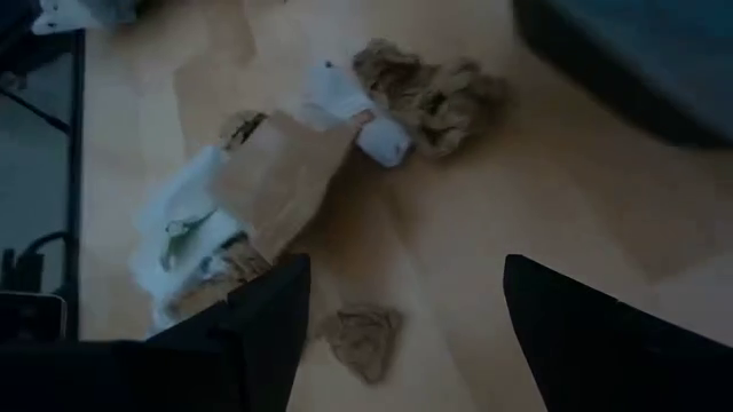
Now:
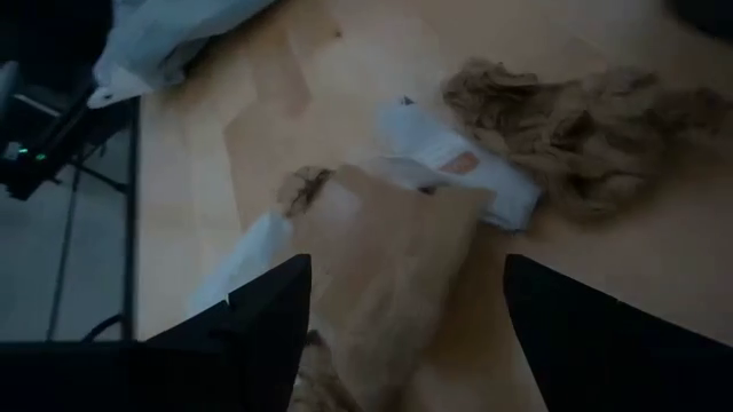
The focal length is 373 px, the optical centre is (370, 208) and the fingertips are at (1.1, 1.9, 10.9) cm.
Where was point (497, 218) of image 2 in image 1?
[380, 156]
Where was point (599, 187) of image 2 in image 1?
[443, 137]
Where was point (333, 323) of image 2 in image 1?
[254, 224]
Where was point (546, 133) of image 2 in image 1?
[417, 99]
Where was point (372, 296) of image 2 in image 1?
[282, 207]
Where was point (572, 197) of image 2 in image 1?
[425, 143]
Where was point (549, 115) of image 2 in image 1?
[425, 87]
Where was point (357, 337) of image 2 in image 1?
[269, 231]
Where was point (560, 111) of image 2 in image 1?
[432, 85]
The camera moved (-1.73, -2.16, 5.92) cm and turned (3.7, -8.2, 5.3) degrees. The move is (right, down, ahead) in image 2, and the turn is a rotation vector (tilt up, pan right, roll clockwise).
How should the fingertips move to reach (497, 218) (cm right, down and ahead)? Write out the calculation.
Same point in image 1: (380, 156)
Lens distortion: small
Corrected for the turn = (380, 156) rotated by (-3.7, 8.2, -5.3) degrees = (430, 177)
Parallax in x = 430 - 497 = -67 px
Pixels from centre = 430 - 370 = 60 px
Depth = (focal length * move right - pixels from centre * move ahead) / parallax = (373 * (-1.73) - 60 * 5.92) / (-67) = (-645.29 - 355.2) / (-67) = -1000.49 / (-67) = 14.9 cm
Right of the camera = (x - centre x) * depth / focal length = (497 - 370) * 14.9 / 373 = 5.1 cm
Down from the camera = (y - centre y) * depth / focal length = (218 - 208) * 14.9 / 373 = 0.4 cm
From the fingertips = (right, down, depth) - fingertips = (5.1, 0.4, 14.9) - (1.1, 1.9, 10.9) = (4.0, -1.5, 4.0) cm
Between the fingers? no
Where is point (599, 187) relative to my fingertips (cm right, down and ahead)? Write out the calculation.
Same point in image 1: (443, 137)
Lens distortion: small
Corrected for the turn = (443, 137) rotated by (-3.7, 8.2, -5.3) degrees = (493, 150)
Parallax in x = 493 - 599 = -106 px
Pixels from centre = 493 - 370 = 123 px
Depth = (focal length * move right - pixels from centre * move ahead) / parallax = (373 * (-1.73) - 123 * 5.92) / (-106) = (-645.29 - 728.16) / (-106) = -1373.45 / (-106) = 13.0 cm
Right of the camera = (x - centre x) * depth / focal length = (599 - 370) * 13.0 / 373 = 8.0 cm
Down from the camera = (y - centre y) * depth / focal length = (187 - 208) * 13.0 / 373 = -0.7 cm
From the fingertips = (right, down, depth) - fingertips = (8.0, -0.7, 13.0) - (1.1, 1.9, 10.9) = (6.9, -2.6, 2.1) cm
Between the fingers? no
